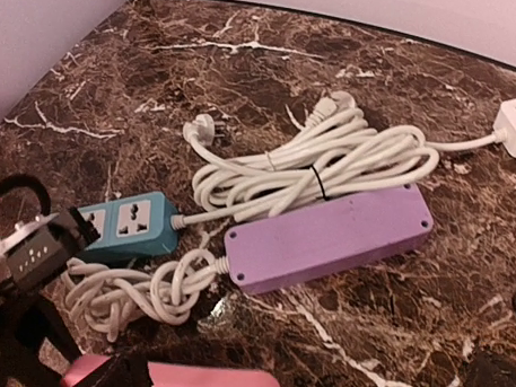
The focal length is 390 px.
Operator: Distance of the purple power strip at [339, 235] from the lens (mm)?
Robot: 292
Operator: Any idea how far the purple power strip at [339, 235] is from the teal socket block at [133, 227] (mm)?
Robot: 179
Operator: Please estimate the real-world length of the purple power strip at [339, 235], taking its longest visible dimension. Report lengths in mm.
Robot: 159
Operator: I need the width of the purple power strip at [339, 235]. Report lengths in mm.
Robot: 55
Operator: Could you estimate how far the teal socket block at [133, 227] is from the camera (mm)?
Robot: 316
